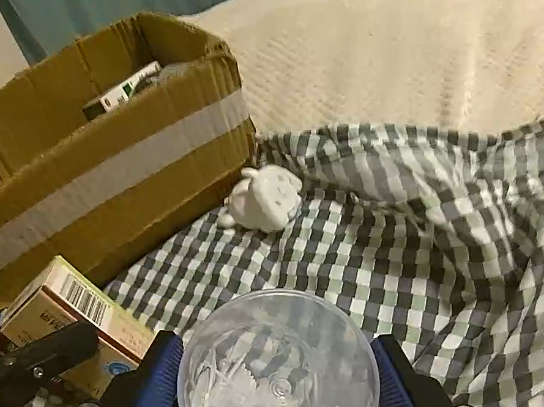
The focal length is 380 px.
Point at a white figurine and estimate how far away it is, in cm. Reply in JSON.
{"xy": [265, 199], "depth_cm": 28.2}
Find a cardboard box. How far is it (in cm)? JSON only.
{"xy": [33, 183], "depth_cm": 20.8}
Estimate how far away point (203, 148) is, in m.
0.290
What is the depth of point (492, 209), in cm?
19.5
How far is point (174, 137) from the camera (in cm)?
26.6
